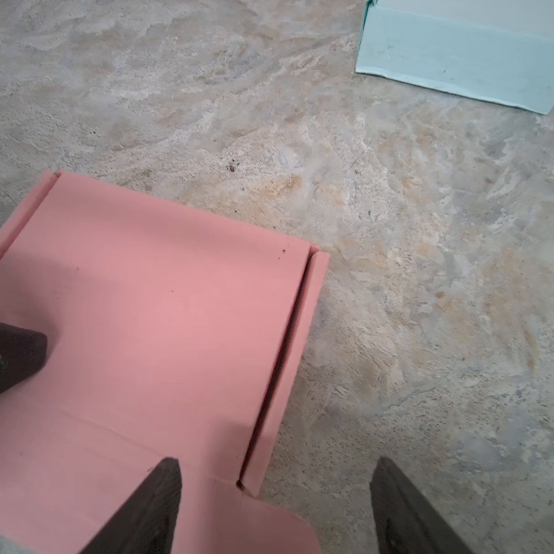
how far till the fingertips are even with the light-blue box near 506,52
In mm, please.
~203 mm.
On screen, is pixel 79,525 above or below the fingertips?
Below.
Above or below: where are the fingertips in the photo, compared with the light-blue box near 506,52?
Below.
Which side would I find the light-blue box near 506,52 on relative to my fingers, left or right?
Right.
